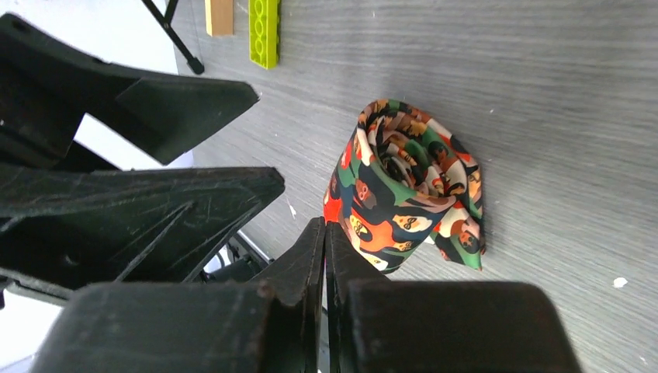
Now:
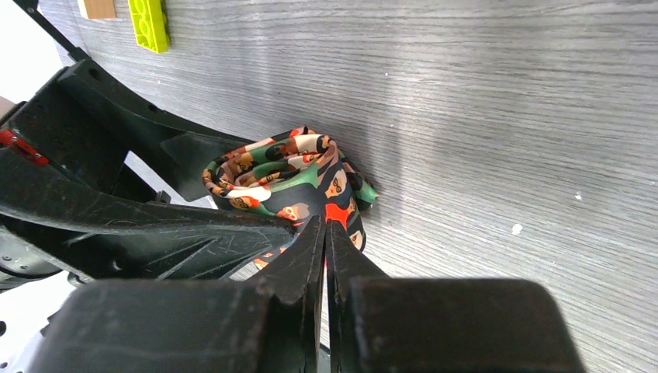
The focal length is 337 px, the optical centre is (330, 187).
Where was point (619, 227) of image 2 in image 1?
out of view
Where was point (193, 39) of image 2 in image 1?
[301, 59]
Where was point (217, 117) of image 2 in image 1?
[311, 131]
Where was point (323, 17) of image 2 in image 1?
[433, 51]
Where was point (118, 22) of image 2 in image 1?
[234, 38]
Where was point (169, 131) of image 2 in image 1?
moved
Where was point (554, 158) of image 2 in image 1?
out of view
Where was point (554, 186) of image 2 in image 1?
out of view
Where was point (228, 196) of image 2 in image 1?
moved
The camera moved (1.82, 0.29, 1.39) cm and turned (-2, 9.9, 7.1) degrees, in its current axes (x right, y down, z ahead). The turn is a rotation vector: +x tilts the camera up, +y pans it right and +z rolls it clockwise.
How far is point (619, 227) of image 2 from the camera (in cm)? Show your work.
Same point in image 1: out of view, so can't triangulate
Depth by eye ≈ 13.0 cm
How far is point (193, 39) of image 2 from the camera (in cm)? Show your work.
Same point in image 1: (301, 59)
Lens distortion: small
Without the rotation = (301, 59) rotated by (2, -9.9, -7.1) degrees = (223, 49)
Shift in x = 223 - 193 = 30 px
Pixels from centre = 223 - 330 = -107 px
Depth = (focal length * move right - pixels from centre * move ahead) / shift = (337 * 1.82 - (-107) * 1.39) / 30 = (613.34 - (-148.73)) / 30 = 762.07 / 30 = 25.4 cm
